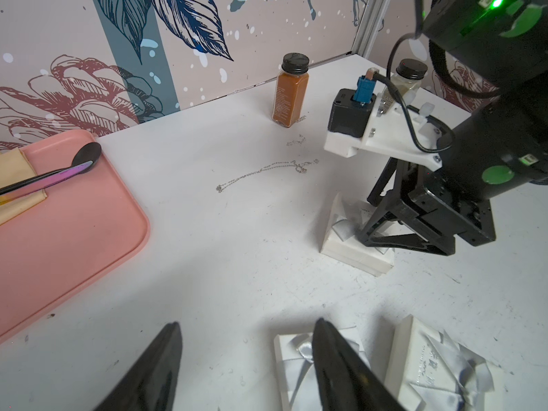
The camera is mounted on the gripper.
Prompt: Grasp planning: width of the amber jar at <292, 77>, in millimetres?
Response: 50

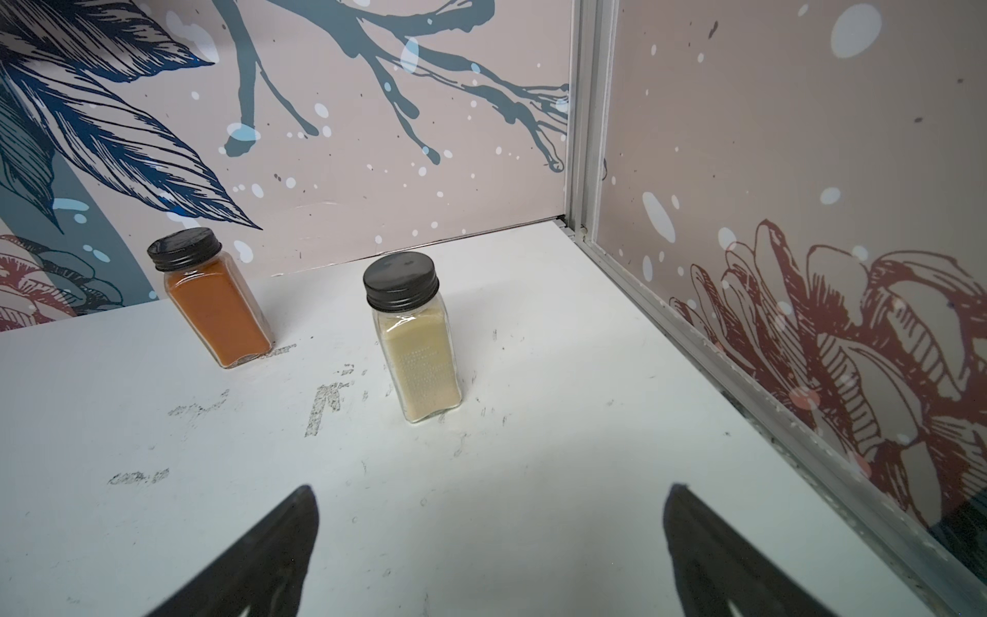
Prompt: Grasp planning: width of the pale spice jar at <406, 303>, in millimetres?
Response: 41

